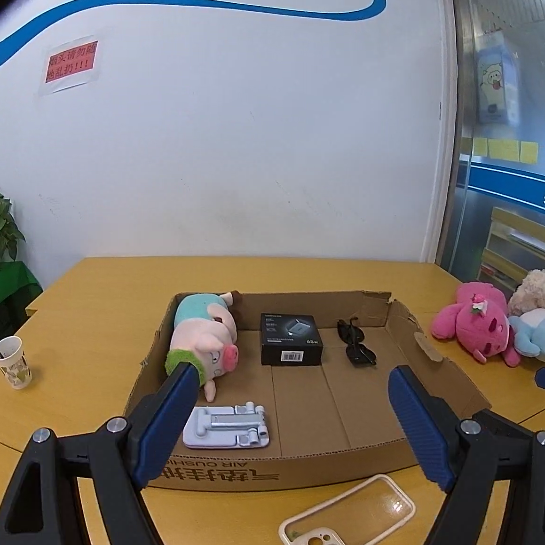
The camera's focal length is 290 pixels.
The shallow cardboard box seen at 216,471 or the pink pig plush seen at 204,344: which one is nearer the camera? the shallow cardboard box
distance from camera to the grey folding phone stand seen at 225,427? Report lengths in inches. 12.7 inches
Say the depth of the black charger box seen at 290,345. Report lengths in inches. 18.2 inches
